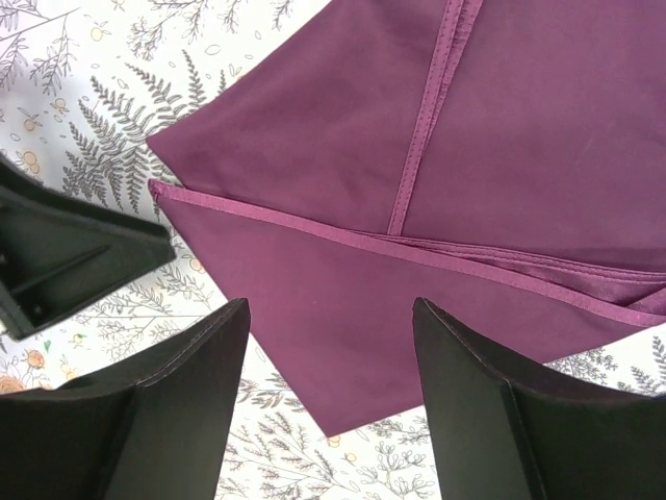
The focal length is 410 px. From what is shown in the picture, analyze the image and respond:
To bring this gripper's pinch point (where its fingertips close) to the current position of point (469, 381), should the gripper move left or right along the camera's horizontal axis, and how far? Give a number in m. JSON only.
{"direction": "right", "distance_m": 0.030}

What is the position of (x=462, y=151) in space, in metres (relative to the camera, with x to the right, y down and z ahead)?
(0.070, -0.056, 0.220)

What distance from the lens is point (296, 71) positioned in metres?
0.23

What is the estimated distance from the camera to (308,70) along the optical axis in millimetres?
224

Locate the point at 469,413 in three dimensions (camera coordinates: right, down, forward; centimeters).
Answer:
(2.9, 3.3, 8.5)

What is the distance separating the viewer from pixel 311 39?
0.22 m

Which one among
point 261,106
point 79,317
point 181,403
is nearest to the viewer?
point 181,403

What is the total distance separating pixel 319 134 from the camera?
0.23 metres

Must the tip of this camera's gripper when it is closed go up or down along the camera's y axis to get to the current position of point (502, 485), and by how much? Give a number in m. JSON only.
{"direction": "down", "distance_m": 0.022}

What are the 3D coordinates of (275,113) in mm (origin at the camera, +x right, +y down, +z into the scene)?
(-33, -81, 232)

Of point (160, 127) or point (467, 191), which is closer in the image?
point (467, 191)

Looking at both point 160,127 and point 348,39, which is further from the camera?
point 160,127

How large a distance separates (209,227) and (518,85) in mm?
200

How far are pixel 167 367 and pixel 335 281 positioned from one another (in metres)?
0.18

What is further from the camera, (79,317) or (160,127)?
(79,317)

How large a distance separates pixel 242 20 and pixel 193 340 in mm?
206

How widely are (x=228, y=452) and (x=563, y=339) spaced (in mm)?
261

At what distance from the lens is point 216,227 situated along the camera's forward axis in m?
0.27

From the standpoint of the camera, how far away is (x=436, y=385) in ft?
0.37

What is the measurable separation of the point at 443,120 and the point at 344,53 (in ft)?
0.21

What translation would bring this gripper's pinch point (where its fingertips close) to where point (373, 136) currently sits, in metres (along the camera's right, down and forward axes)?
(0.023, -0.085, 0.079)

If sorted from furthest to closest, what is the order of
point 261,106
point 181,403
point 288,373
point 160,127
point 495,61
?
point 288,373 → point 160,127 → point 261,106 → point 495,61 → point 181,403

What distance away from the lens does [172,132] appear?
0.25m

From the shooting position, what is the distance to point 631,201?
0.674ft

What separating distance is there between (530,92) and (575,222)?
2.83 inches

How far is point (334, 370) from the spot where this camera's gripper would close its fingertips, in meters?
0.14

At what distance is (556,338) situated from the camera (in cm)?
23.0
